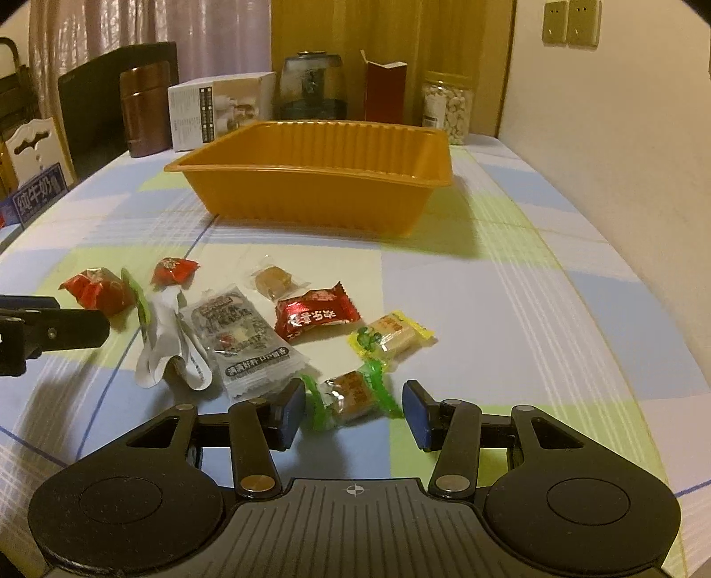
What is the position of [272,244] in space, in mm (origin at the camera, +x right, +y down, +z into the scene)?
(-72, -55, 286)

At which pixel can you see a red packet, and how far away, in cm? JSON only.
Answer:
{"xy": [313, 311], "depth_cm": 20.3}

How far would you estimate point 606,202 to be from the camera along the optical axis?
1.080 feet

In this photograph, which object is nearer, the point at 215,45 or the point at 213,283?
the point at 213,283

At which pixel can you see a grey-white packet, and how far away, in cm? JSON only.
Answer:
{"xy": [243, 338], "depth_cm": 17.6}

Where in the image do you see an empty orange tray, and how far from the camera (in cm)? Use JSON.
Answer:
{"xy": [311, 196], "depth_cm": 27.7}

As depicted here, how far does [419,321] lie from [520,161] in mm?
504

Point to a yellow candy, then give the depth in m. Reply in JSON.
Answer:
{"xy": [390, 336], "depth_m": 0.193}

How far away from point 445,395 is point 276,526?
14.7cm

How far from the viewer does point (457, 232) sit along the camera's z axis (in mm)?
311

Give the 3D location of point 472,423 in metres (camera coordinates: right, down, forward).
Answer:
(0.031, 0.031, 0.081)

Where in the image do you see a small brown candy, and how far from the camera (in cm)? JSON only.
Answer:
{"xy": [273, 280], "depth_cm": 23.2}

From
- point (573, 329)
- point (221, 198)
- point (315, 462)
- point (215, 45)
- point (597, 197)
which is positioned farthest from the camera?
point (215, 45)

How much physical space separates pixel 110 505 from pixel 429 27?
0.79m

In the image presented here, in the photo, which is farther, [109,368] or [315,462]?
[109,368]

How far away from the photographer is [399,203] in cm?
26.4

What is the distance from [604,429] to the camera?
151 mm

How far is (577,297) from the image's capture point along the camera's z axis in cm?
24.4

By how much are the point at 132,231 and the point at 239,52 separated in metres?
1.41

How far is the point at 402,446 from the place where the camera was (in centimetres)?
15.4

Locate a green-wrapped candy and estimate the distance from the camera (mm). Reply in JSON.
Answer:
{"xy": [352, 392], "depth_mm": 159}

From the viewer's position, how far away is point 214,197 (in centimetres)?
30.1

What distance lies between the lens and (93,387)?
166 millimetres
